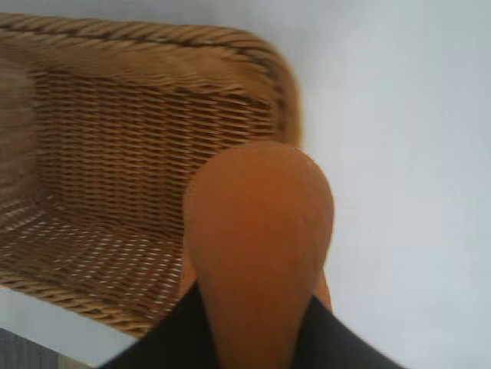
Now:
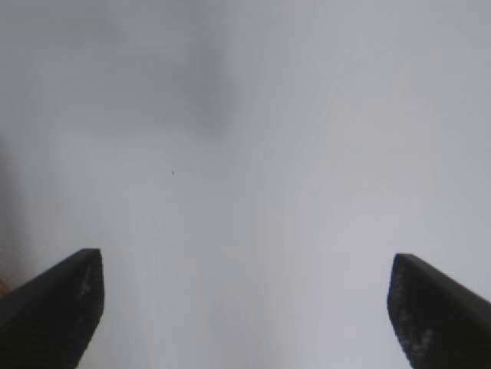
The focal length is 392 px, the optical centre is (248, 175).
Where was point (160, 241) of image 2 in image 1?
out of view
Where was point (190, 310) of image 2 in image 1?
out of view
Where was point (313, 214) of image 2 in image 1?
out of view
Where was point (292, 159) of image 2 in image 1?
out of view
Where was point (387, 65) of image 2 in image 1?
out of view
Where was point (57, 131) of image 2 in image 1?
out of view
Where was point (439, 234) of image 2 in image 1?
out of view
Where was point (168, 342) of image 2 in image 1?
[461, 243]
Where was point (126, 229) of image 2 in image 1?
[462, 90]
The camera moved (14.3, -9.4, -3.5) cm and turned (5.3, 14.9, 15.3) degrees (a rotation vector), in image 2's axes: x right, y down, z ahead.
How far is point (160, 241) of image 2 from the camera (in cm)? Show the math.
Match in image 1: out of view, so can't triangulate
Depth by eye ≈ 30.8 cm
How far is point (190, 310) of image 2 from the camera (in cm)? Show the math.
Match in image 1: out of view, so can't triangulate
Depth by eye ≈ 31.5 cm
